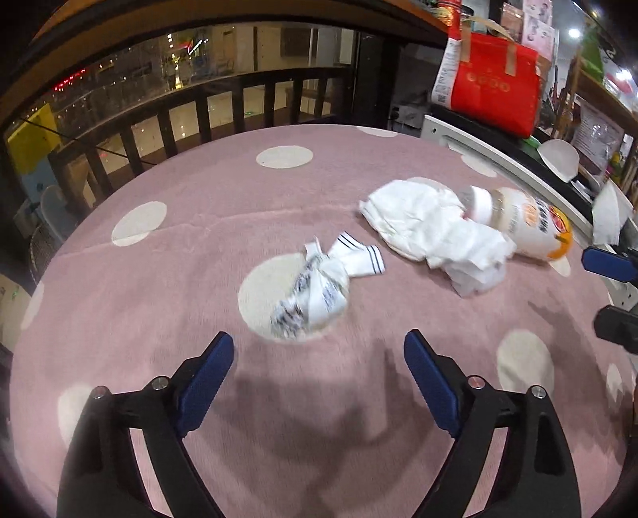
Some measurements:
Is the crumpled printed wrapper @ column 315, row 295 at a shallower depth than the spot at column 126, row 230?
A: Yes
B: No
A
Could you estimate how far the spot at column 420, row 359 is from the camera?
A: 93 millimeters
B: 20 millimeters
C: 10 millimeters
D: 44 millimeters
A
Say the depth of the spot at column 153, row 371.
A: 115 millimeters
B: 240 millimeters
A
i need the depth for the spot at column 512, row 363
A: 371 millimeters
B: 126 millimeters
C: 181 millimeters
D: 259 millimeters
B
